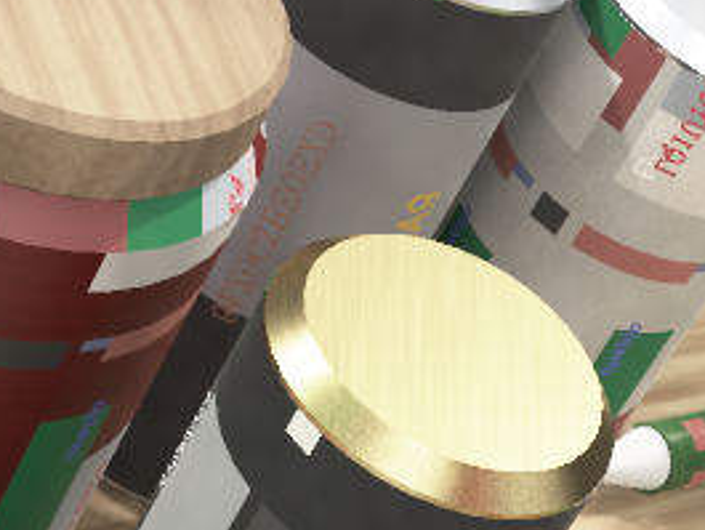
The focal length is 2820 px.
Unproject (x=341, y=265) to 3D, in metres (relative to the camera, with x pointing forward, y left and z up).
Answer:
(0.386, 0.001, 0.000)

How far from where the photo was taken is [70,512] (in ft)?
1.49

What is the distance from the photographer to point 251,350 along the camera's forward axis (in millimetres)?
378

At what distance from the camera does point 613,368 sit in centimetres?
51.8

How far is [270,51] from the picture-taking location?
1.368ft

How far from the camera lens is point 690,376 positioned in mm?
645

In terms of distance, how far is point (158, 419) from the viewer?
0.52 metres

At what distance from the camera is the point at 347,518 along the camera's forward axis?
0.37 meters

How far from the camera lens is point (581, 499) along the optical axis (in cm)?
37.7

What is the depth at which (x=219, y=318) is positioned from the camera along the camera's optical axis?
1.653 ft
